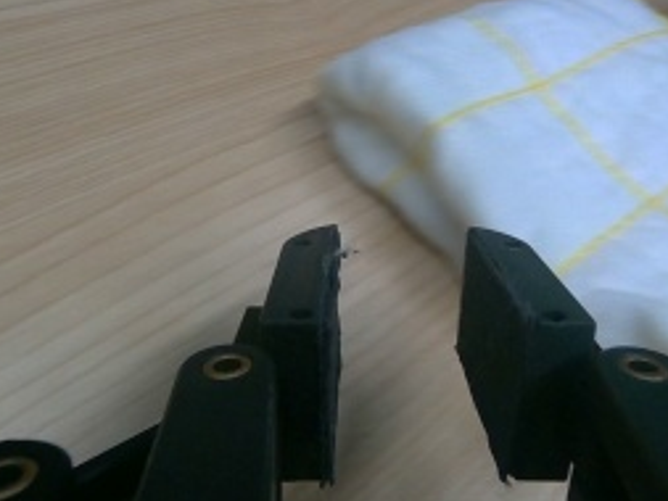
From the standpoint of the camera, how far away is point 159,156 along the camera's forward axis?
15.7 cm

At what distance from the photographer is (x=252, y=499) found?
0.052 m

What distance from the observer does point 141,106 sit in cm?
16.8

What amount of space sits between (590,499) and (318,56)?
0.537ft

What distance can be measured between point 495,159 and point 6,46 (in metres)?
0.147

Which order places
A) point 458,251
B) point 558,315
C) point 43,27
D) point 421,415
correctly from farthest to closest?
point 43,27 → point 458,251 → point 421,415 → point 558,315

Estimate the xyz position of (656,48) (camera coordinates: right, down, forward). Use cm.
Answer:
(10.6, -6.6, 18.6)

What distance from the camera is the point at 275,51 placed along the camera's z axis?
0.192 meters

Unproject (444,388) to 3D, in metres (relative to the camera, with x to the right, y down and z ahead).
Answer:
(0.025, 0.032, 0.130)

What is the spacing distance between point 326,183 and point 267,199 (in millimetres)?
18

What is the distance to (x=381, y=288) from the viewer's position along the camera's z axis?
144 mm

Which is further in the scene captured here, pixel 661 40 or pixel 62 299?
pixel 661 40

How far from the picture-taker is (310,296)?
81mm

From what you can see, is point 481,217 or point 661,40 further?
point 661,40

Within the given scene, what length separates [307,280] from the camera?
0.279ft

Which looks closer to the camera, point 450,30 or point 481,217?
point 481,217

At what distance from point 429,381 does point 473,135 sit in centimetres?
6.2

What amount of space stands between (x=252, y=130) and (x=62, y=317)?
7.5cm

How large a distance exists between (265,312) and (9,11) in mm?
163

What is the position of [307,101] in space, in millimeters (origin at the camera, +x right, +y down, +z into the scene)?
(-8, -47, 181)

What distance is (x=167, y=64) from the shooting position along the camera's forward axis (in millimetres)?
180

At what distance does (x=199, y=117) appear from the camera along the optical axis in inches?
6.63

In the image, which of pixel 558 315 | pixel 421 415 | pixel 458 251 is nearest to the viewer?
pixel 558 315
